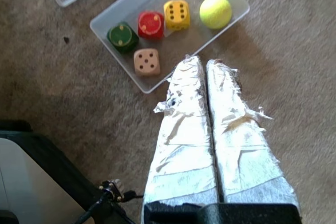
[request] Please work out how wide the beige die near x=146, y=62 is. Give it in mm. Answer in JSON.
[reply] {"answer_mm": 51}
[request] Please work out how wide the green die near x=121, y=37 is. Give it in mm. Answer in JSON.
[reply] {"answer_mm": 50}
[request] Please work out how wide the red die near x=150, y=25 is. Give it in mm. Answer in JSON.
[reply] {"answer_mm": 53}
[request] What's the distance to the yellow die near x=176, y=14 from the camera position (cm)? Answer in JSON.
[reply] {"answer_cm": 57.9}
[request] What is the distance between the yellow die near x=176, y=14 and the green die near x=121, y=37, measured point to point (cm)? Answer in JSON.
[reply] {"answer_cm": 12.1}
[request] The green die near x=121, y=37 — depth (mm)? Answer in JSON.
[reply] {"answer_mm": 575}
